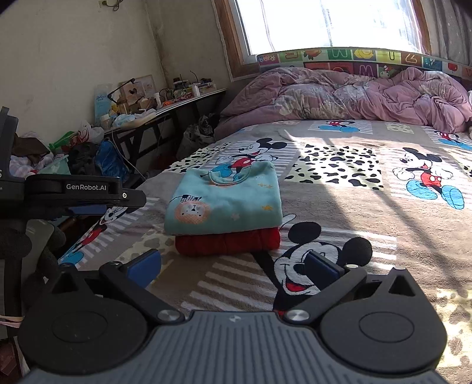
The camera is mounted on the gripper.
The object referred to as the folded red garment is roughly nineteen centimetres long.
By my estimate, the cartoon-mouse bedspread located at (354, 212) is forty centimetres from the camera.
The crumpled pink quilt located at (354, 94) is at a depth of ninety-eight centimetres.
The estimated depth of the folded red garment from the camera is thirty-seven centimetres.
